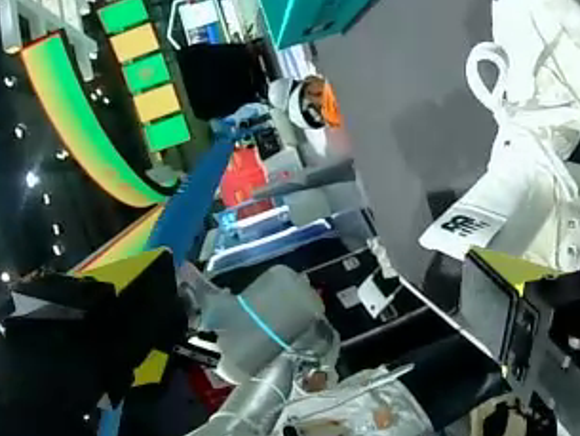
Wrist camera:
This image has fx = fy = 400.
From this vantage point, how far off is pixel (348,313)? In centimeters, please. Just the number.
241.3
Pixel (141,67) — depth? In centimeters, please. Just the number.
741.5
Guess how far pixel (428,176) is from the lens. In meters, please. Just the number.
0.613
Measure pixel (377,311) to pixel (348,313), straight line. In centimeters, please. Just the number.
24.5
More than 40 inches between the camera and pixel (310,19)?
No.
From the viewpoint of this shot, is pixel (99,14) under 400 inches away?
Yes.
